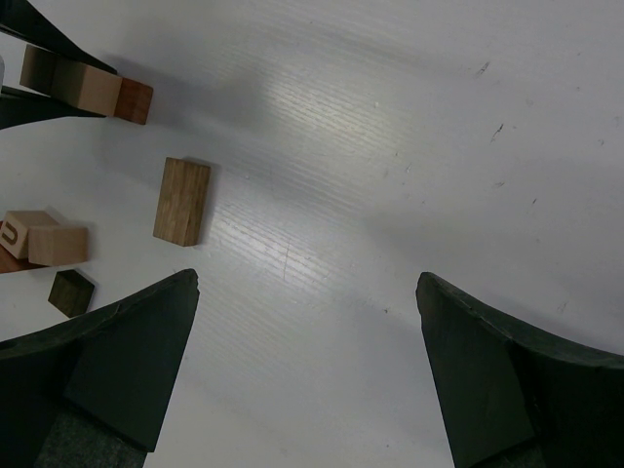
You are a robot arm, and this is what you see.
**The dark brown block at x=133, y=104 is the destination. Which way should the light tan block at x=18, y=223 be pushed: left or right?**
right

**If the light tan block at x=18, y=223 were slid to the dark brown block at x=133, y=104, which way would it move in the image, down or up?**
up

